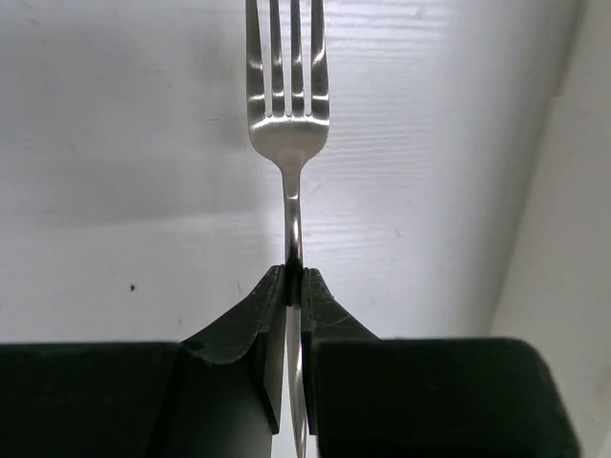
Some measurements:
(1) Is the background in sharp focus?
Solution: No, the background surface looks soft and blurry.
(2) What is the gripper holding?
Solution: The gripper is holding a metal fork by its handle.
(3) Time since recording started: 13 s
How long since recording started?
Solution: It has been 13 s since recording started.
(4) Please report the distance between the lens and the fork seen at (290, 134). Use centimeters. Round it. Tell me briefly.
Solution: 13 cm, roughly.
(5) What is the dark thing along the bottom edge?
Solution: The black gripper's fingers
